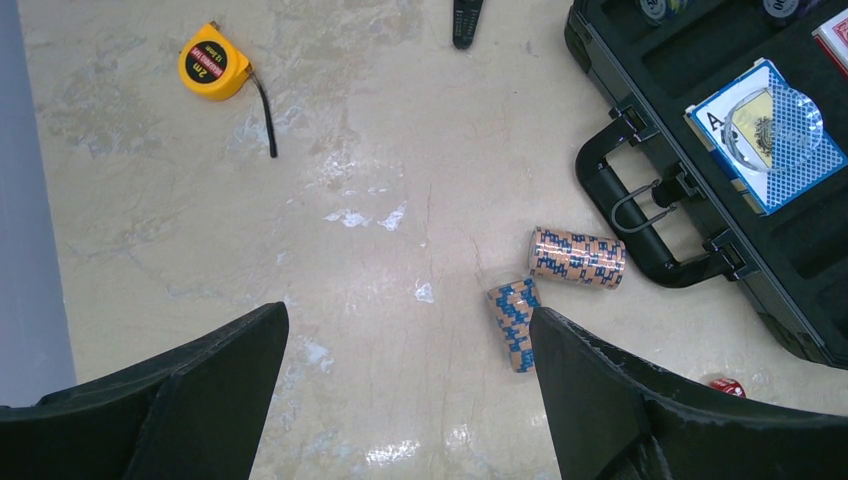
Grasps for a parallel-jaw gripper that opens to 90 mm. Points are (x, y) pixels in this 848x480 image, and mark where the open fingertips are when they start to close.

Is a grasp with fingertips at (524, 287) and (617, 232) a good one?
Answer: No

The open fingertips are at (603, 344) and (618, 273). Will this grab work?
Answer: No

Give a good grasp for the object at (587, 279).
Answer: [[563, 294], [575, 223]]

